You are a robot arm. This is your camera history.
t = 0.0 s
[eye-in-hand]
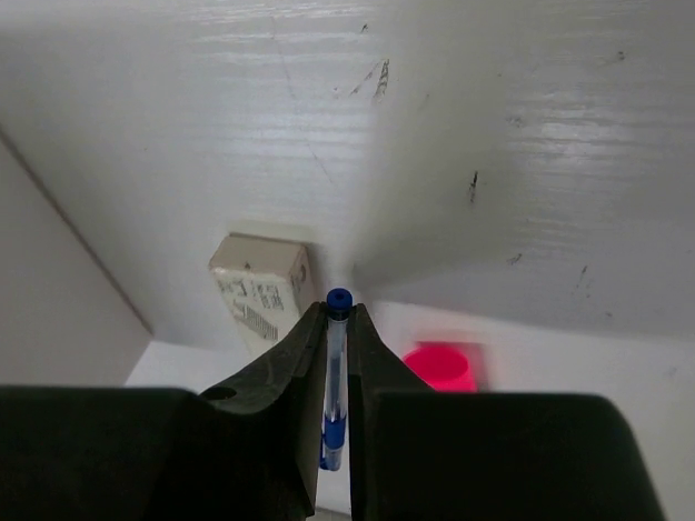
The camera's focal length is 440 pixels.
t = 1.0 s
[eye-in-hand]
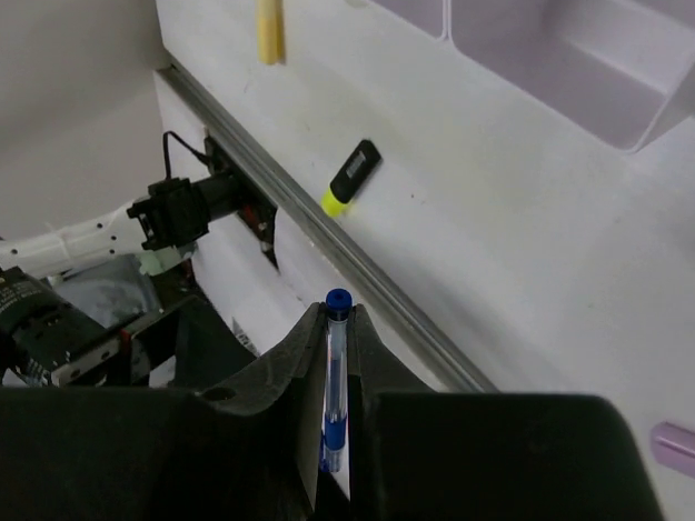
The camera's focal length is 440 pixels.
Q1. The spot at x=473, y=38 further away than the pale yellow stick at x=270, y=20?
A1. no

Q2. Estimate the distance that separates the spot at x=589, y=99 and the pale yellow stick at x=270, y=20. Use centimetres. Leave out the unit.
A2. 32.5

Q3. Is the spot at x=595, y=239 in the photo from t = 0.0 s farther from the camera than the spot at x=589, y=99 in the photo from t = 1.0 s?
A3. no

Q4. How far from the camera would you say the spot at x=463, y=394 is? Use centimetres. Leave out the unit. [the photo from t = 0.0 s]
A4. 3.4

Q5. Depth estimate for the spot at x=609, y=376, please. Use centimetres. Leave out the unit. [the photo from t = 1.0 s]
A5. 28.2

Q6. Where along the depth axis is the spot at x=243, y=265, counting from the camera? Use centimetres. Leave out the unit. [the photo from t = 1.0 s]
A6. 83.6

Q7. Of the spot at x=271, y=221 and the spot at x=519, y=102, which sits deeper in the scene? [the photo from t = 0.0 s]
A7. spot at x=271, y=221

